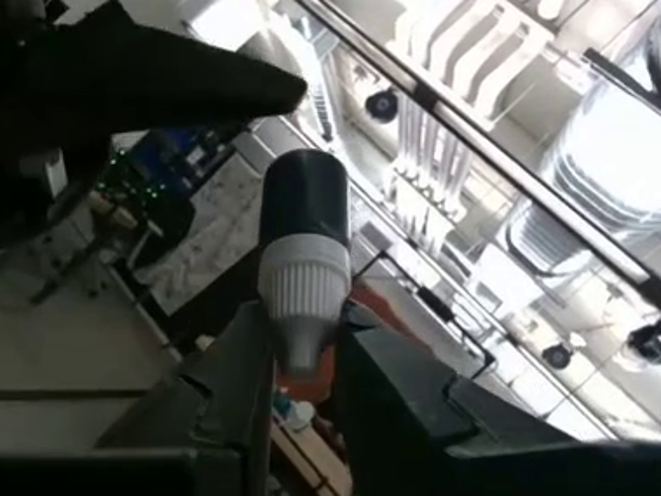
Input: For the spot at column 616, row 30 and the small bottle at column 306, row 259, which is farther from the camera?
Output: spot at column 616, row 30
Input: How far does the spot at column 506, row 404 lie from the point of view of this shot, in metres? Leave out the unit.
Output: 0.073
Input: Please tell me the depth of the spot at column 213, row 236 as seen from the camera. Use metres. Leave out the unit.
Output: 4.754
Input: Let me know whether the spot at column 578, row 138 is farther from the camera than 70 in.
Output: yes
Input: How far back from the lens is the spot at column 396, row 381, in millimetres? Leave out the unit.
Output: 78
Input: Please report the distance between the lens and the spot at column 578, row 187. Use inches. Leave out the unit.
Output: 106.7
